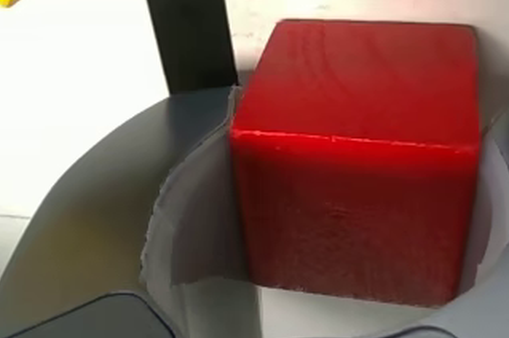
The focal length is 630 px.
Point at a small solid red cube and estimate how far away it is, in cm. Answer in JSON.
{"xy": [356, 123], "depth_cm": 10.1}
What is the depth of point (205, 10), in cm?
13.7
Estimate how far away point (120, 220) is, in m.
0.086
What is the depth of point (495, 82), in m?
0.132
